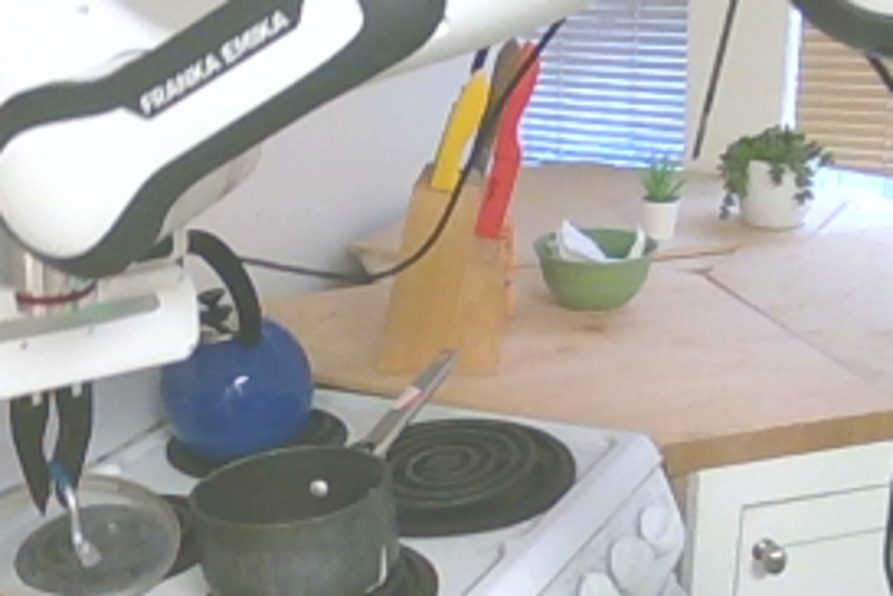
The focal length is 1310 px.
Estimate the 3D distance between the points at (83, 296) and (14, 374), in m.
0.067
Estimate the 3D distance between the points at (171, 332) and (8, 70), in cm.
21.3
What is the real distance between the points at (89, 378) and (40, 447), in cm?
5.6
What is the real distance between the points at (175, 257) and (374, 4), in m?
0.290
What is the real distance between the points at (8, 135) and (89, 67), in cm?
10.7
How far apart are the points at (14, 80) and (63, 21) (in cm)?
4.2
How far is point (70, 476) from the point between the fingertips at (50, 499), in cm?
2.7
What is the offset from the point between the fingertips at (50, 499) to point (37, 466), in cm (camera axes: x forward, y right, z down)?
-3.1, -0.3, -2.3
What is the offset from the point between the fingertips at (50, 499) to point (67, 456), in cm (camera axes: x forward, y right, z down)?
-2.2, 1.5, -3.0
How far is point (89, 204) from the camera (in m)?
0.636
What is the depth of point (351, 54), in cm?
58.4
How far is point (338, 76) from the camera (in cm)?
59.1
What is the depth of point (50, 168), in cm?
63.3
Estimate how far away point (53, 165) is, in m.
0.632
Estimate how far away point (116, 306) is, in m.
0.843
